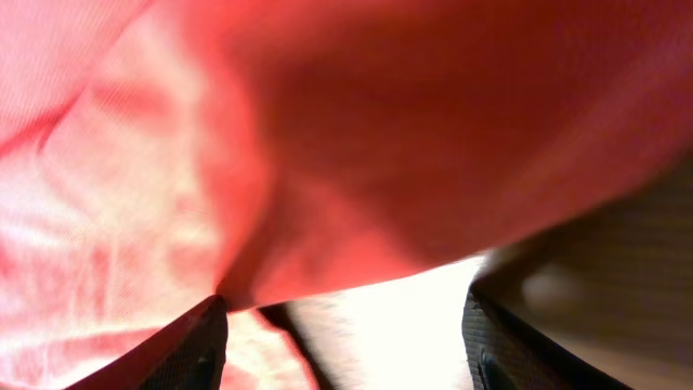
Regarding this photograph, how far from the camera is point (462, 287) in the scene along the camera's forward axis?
91 mm

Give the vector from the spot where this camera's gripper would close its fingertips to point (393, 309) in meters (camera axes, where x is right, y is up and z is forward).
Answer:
(0.015, 0.001, 0.008)

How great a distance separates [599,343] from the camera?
84 millimetres

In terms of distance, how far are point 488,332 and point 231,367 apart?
9.7cm

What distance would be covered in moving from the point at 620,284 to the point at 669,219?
1.7 centimetres

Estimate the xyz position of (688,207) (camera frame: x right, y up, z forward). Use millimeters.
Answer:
(66, -3, 67)

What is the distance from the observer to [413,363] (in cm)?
10.8

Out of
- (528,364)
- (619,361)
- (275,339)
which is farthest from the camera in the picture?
(275,339)

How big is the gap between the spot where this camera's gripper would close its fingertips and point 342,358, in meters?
0.032

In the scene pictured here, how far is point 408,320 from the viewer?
0.102 m

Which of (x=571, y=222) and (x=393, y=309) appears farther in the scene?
(x=393, y=309)

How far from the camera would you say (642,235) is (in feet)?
0.233

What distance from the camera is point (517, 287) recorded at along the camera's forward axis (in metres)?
0.085

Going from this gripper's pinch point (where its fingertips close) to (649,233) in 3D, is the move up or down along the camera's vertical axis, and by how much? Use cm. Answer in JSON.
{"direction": "up", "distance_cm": 2.7}

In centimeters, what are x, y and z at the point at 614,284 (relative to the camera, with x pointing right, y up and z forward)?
(6.0, -2.0, 7.7)

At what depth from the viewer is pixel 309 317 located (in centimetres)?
11.7

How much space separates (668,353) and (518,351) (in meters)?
0.042

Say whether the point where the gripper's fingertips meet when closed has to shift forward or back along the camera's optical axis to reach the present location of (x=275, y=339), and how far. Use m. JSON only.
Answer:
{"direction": "forward", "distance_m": 0.024}

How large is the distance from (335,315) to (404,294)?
26 mm

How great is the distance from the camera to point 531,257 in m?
0.081

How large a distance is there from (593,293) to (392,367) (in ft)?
0.205

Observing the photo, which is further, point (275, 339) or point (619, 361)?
point (275, 339)

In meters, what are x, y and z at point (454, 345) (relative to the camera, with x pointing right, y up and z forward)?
(0.032, -0.043, 0.100)

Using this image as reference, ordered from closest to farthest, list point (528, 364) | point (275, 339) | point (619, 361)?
point (528, 364) < point (619, 361) < point (275, 339)

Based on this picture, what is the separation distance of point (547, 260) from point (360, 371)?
0.072m

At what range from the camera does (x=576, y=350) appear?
0.087 metres

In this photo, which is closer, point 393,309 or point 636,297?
point 636,297
